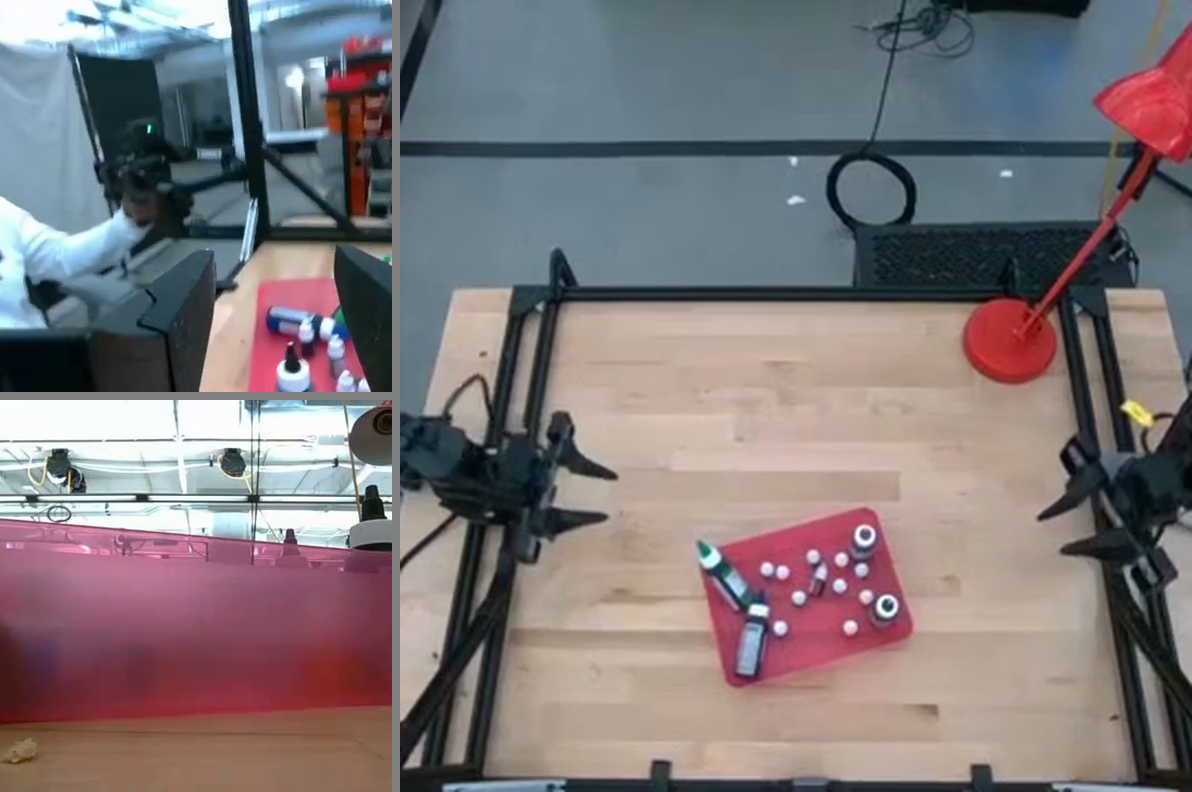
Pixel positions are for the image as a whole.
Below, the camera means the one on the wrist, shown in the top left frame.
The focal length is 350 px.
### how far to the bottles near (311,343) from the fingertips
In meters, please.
0.396 m

